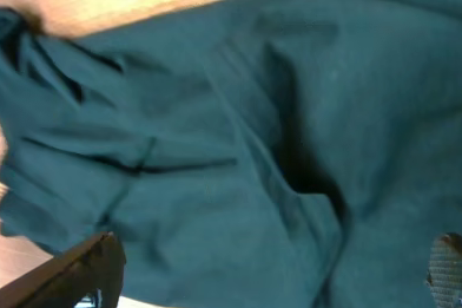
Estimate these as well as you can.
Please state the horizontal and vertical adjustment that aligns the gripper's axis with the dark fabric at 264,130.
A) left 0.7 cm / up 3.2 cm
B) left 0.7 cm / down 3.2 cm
B) left 0.7 cm / down 3.2 cm
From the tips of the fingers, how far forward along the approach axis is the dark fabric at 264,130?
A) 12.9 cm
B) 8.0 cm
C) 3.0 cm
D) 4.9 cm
A) 12.9 cm
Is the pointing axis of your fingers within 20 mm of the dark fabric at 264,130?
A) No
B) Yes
A) No
